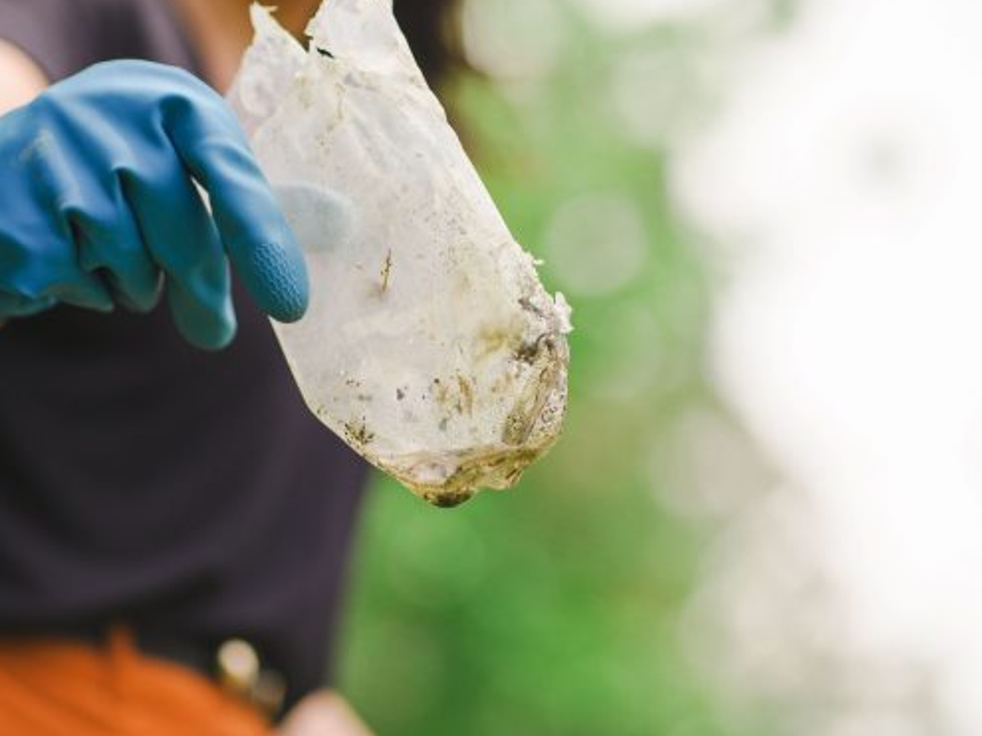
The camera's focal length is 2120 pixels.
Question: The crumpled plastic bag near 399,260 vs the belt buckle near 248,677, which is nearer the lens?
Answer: the crumpled plastic bag

